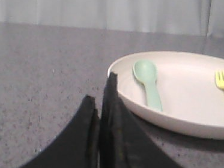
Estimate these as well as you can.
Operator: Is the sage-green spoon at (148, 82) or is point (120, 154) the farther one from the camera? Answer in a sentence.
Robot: The sage-green spoon at (148, 82) is farther.
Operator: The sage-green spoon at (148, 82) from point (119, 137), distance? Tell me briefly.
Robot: 32.7 cm or so.
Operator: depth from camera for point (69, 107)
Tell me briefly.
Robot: 36.4 cm from the camera.
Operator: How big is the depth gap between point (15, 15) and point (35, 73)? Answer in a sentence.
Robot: It's 29.6 cm deeper.
